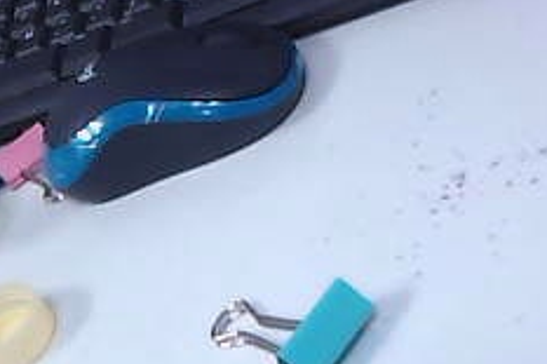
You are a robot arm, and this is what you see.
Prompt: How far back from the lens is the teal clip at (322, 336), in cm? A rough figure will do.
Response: around 25 cm

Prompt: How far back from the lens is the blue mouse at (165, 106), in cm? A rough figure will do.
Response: around 34 cm

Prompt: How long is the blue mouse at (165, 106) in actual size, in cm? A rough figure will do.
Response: around 9 cm

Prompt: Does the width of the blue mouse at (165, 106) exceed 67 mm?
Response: no

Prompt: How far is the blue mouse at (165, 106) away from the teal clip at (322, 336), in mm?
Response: around 124 mm

